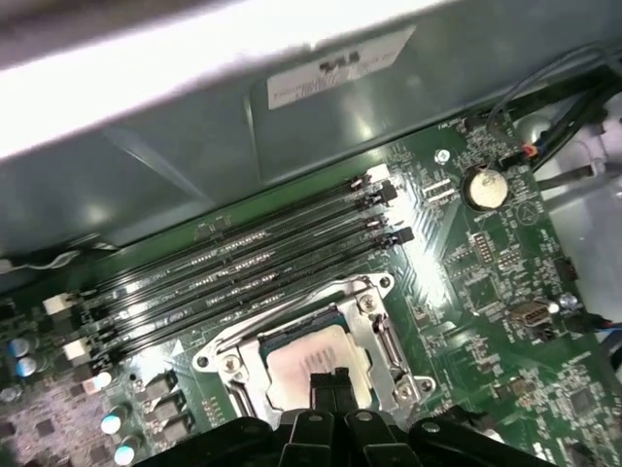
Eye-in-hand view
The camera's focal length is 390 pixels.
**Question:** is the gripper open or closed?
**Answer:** the gripper looks closed.

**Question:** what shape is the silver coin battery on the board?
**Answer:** it's round, like a flat disc.

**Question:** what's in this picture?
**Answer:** it's a view into a metal computer case with a green circuit board, a processor in its socket, memory slots, and a black gripper at the bottom edge.

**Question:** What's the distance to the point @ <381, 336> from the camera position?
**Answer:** 7.2 in.

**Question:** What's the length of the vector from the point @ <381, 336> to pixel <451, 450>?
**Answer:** 3.5 in.

